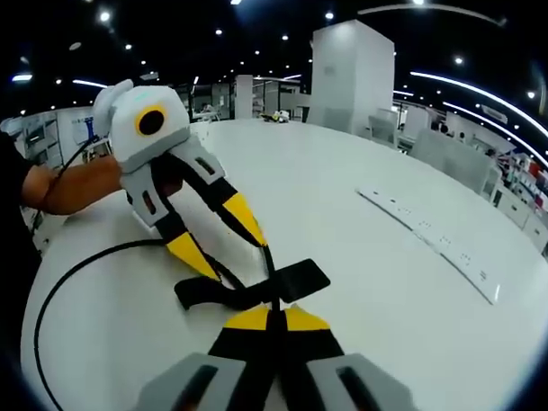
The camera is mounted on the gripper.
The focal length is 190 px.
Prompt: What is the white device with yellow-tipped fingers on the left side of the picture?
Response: It is a gripper with two yellow-tipped fingers, held over the table.

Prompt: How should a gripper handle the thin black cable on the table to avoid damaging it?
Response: Grip it gently and move it slowly, without yanking or sharply bending it.

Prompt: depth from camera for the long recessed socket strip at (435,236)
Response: Around 7.8 inches.

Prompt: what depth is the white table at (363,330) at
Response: Maybe 4.1 inches.

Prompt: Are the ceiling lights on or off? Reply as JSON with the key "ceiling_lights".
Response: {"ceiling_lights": "on"}

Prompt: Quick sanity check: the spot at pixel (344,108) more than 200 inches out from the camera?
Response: No

